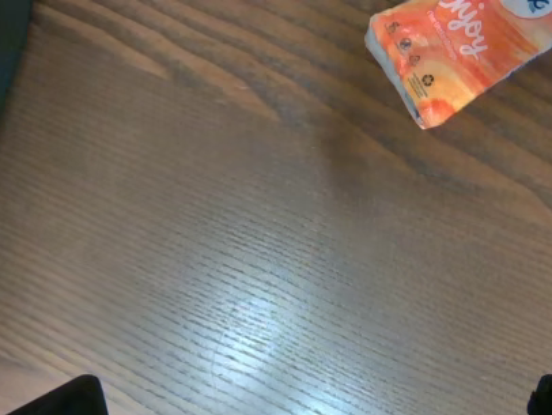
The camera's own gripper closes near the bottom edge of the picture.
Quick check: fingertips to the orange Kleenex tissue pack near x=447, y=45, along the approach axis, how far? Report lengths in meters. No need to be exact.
0.12

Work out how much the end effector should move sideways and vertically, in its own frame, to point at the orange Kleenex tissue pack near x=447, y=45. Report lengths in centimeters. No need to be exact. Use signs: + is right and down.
5, -7

